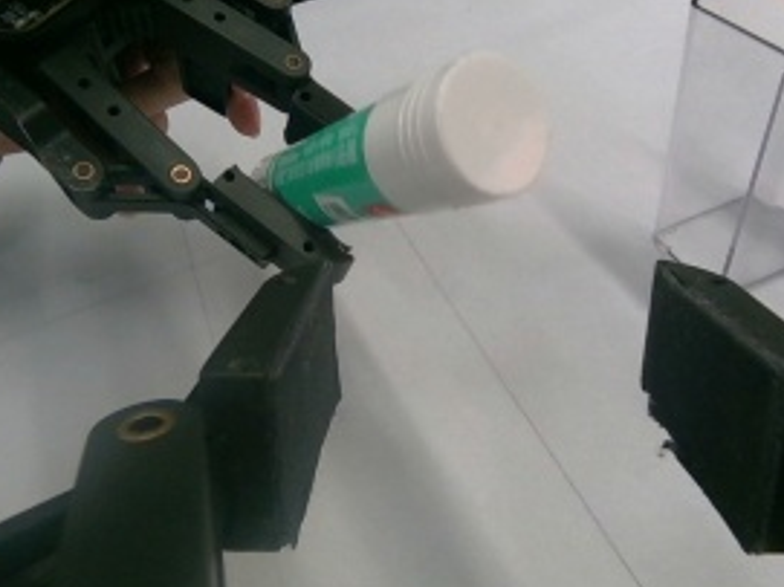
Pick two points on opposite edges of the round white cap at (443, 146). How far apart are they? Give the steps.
Physical size ≈ 3.7 cm
Endpoints: (376, 181), (541, 98)
Apparent size = sqrt((541 - 376)^2 + (181 - 98)^2) = 185 px
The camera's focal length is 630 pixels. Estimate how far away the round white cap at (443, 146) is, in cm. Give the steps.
Depth = focal length * physical size / apparent size = 630 * 3.7 / 185 = 12.6 cm
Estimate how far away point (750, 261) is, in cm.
20.9
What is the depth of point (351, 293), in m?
0.264
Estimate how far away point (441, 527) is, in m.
0.192
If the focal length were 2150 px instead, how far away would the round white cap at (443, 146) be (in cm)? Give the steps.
Depth = focal length * physical size / apparent size = 2150 * 3.7 / 185 = 43.0 cm
